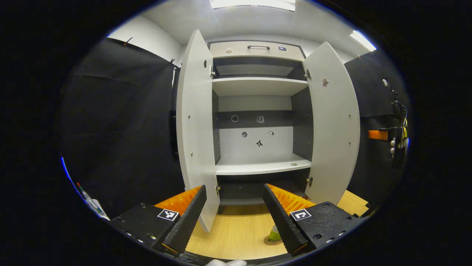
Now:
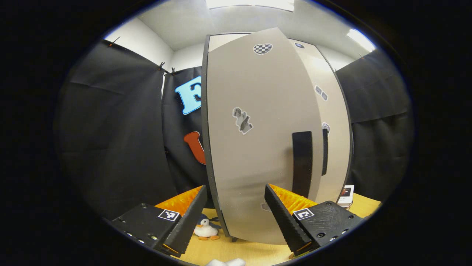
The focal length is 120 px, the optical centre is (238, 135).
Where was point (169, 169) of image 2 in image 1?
[175, 149]
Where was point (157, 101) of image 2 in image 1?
[168, 92]
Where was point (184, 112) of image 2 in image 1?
hidden
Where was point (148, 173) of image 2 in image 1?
[156, 151]
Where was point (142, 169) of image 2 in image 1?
[153, 147]
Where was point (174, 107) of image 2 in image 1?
hidden
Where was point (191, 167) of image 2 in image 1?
hidden
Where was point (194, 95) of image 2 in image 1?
hidden
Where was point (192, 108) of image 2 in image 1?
hidden
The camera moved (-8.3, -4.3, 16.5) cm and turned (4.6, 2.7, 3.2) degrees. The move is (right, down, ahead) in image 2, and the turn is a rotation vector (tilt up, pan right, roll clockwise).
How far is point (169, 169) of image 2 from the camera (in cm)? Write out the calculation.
Match in image 1: (175, 149)
Lens distortion: too large to triangulate
Estimated depth ≈ 82.8 cm
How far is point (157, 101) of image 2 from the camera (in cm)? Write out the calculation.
Match in image 1: (168, 92)
Lens distortion: too large to triangulate
Estimated depth ≈ 73.9 cm
